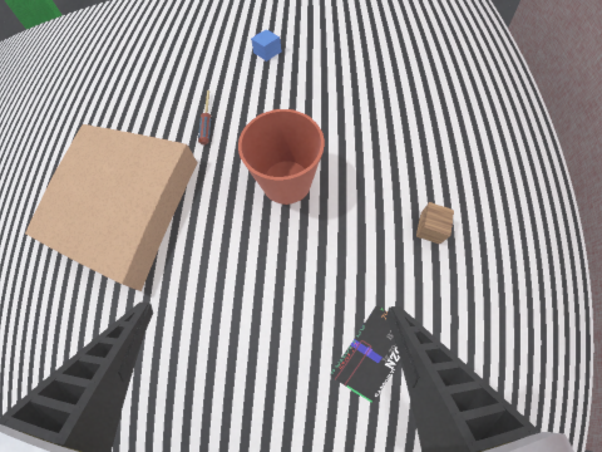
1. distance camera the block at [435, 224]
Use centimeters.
about 32.8 cm
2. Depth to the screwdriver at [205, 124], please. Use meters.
about 0.396 m
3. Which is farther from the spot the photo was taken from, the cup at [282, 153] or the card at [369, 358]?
the cup
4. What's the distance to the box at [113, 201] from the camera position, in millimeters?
about 331 mm
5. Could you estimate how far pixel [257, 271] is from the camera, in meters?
about 0.346 m
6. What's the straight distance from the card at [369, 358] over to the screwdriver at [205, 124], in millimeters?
about 333 mm
